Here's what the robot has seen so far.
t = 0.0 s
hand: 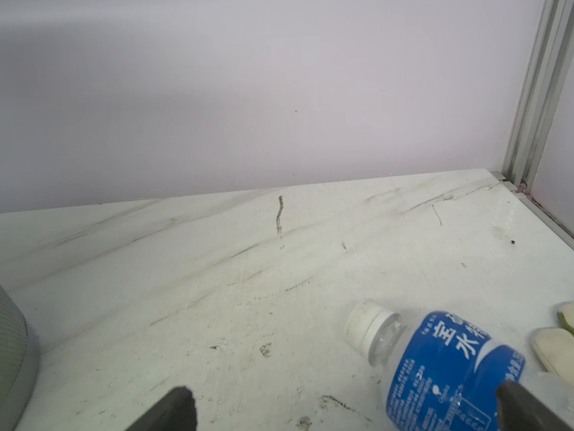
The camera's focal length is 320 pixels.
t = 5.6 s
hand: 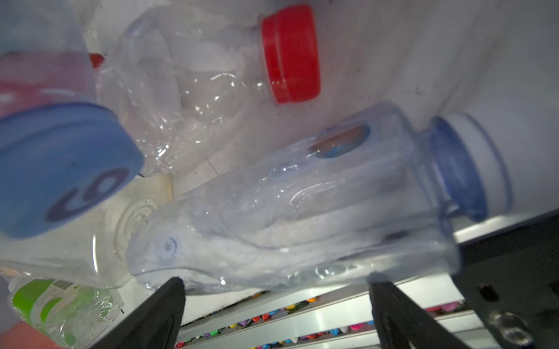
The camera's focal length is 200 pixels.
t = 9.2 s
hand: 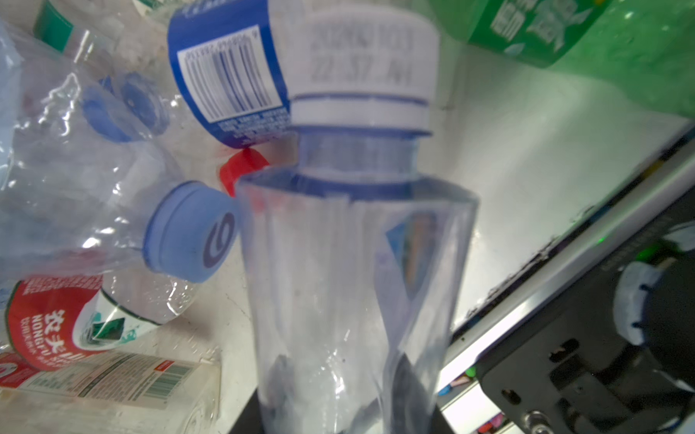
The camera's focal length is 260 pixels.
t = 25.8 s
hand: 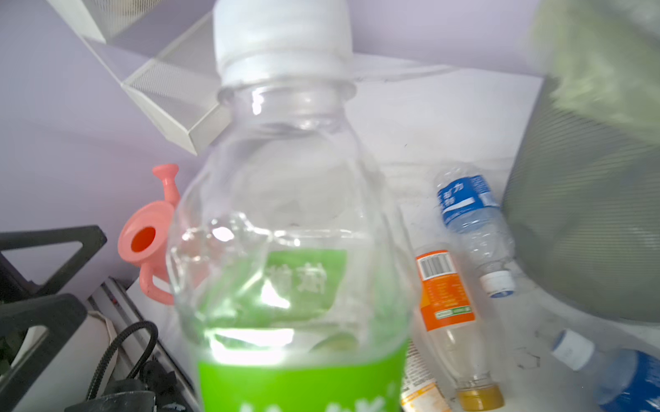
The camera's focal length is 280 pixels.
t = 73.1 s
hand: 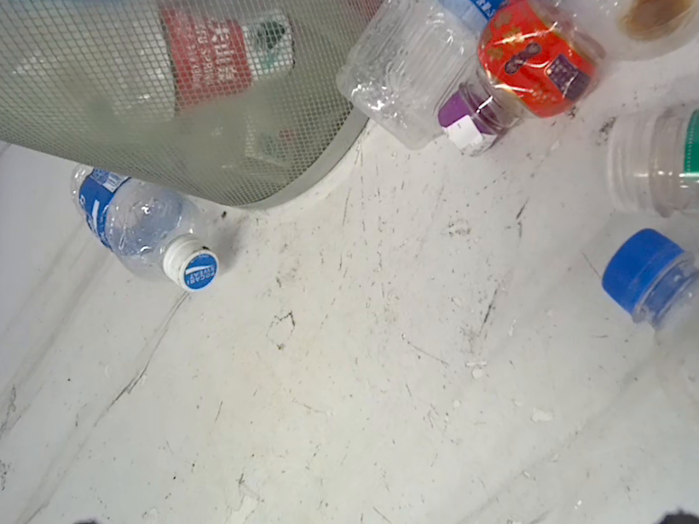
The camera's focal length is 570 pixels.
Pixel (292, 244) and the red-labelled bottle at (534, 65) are 197 mm apart.
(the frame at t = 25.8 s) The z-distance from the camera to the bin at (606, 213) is 232 mm.
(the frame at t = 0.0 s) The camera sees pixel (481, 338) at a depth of 141 mm.
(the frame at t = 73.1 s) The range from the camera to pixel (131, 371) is 476 mm.
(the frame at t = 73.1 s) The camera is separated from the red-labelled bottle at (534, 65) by 250 mm.
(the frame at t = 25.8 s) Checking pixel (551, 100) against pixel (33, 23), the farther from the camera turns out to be pixel (33, 23).
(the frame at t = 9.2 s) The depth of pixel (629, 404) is 114 mm.
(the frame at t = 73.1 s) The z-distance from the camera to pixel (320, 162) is 368 mm.
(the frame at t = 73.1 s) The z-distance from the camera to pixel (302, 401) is 357 mm.
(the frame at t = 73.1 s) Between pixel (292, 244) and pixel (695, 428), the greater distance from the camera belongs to pixel (292, 244).
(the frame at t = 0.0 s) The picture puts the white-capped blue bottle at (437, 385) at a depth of 133 mm.
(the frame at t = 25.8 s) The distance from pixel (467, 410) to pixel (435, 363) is 51 mm.
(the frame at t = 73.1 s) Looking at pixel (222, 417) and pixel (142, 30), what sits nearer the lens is pixel (142, 30).
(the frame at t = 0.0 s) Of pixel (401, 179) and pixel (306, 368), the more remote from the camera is pixel (401, 179).
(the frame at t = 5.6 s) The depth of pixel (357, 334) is 146 mm.
